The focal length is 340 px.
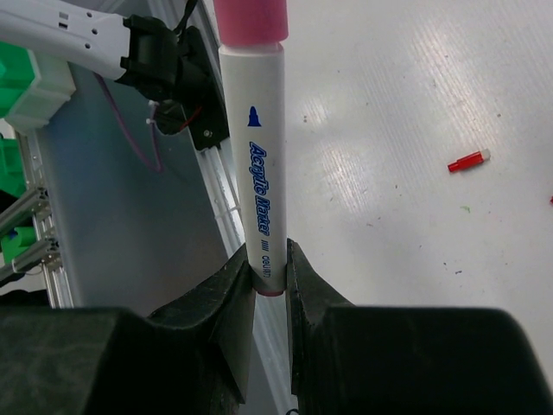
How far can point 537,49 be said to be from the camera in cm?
33.8

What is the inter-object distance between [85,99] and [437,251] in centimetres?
70.4

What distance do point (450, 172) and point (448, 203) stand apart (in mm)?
34

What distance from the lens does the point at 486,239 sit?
35.4 cm

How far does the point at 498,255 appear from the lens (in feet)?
1.145

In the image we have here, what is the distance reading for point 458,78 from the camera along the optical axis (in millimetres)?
371

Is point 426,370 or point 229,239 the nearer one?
point 426,370

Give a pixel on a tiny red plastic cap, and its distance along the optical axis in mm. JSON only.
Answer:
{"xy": [467, 161], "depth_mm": 354}

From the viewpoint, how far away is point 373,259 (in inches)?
16.14

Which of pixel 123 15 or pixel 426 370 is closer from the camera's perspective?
pixel 426 370

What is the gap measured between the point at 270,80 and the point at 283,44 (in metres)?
0.452

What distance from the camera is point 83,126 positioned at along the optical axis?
689 millimetres

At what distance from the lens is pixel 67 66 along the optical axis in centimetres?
70.5

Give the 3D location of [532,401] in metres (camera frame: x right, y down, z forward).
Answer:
(0.021, 0.017, 0.029)

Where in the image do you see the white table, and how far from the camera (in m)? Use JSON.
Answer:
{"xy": [389, 69], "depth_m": 0.406}

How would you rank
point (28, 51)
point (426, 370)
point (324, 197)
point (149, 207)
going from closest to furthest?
point (426, 370), point (324, 197), point (149, 207), point (28, 51)

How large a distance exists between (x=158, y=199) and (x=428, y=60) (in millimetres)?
454

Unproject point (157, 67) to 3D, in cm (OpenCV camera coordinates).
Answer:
(-15.5, -17.0, 41.7)

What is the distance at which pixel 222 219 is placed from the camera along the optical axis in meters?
0.515
